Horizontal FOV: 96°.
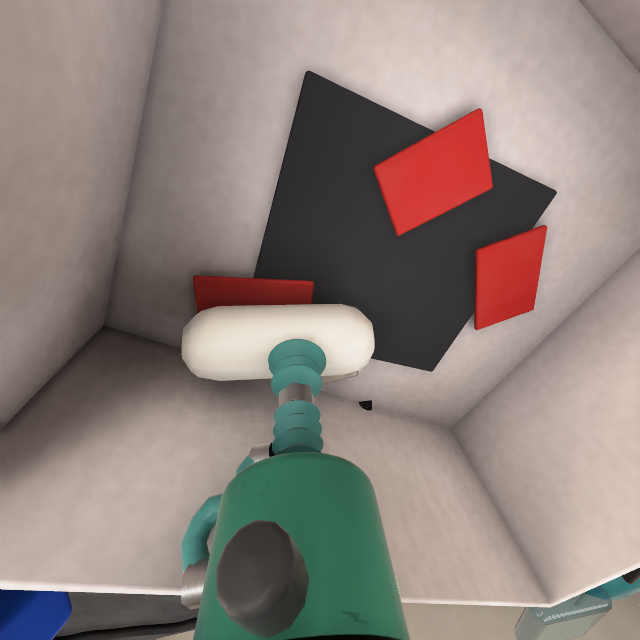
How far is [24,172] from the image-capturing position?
68 mm

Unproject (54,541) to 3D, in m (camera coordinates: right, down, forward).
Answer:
(-0.077, 0.064, 0.083)

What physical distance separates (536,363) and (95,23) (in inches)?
10.10

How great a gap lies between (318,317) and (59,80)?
10.1cm

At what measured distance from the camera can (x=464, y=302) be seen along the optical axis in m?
0.168

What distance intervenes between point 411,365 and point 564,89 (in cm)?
15.0

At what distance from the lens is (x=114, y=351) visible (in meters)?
0.144

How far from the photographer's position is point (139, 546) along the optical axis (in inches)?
3.58

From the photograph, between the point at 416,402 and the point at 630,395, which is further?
the point at 416,402

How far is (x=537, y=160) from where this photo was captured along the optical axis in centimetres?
13.4

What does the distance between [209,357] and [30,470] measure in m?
0.064

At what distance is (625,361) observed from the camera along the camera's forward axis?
0.153 m

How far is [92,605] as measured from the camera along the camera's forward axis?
0.338 metres

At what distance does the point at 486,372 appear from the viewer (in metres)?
0.205

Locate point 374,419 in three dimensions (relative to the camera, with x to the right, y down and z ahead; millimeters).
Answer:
(38, 69, 199)

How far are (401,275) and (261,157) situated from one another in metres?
0.088

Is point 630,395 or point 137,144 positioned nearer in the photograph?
point 137,144

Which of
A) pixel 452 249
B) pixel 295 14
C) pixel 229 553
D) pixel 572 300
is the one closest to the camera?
pixel 229 553

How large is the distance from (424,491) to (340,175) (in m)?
0.176

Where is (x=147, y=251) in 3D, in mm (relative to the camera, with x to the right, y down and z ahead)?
(-82, -33, 137)

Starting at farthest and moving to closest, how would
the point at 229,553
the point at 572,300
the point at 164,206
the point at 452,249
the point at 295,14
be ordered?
the point at 572,300 > the point at 452,249 > the point at 164,206 > the point at 295,14 > the point at 229,553

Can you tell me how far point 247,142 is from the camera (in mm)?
118
